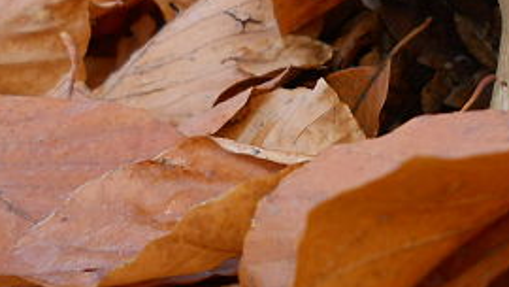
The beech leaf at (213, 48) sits 12.1 inches from the camera.
